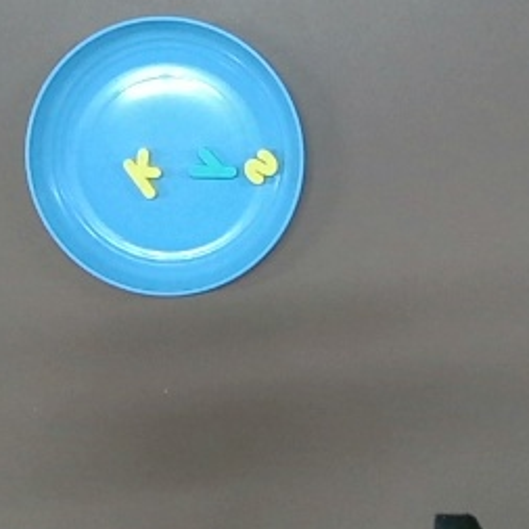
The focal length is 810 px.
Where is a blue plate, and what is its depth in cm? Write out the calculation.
Position in the image: (168, 249)
Edge pixels: (26, 156), (306, 156)
Apparent size = 306 - 26 = 280 px
Real size ≈ 19.9 cm
Depth = focal length × real size / apparent size = 810 × 19.9 / 280 = 57.6 cm
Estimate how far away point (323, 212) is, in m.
0.602
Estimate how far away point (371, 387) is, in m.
0.620
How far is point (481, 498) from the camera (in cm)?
63.2
